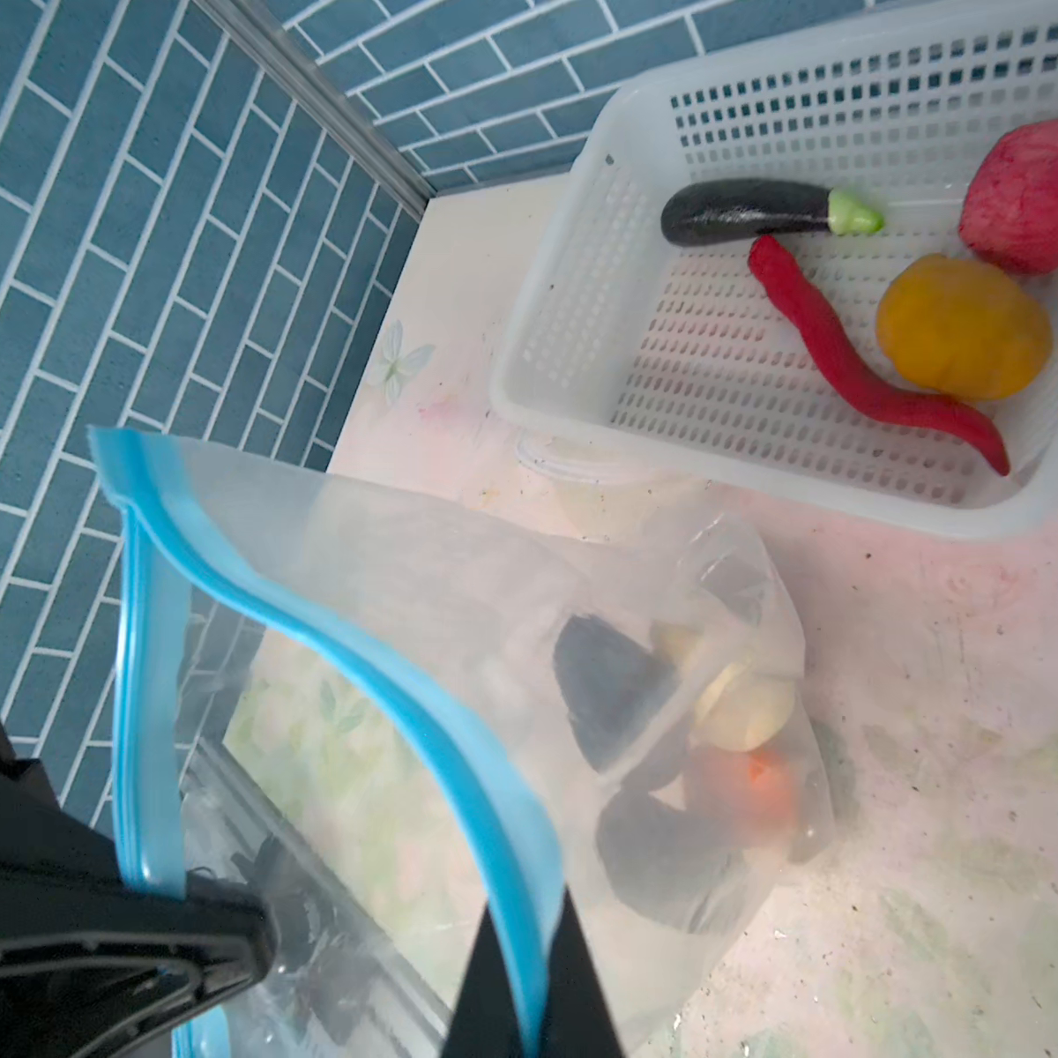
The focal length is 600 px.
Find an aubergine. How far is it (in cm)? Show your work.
Location: (721, 211)
Edges: (661, 216), (862, 201)
Apparent span = √((862 − 661)² + (216 − 201)²) = 202 px
Physical span ≈ 14.1 cm
Depth = focal length × physical span ÷ apparent span = 600 × 14.1 ÷ 202 = 41.9 cm
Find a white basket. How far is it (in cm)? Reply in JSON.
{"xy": [651, 361], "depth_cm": 50.1}
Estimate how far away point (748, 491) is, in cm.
42.4
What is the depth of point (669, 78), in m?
0.425
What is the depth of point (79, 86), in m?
0.545
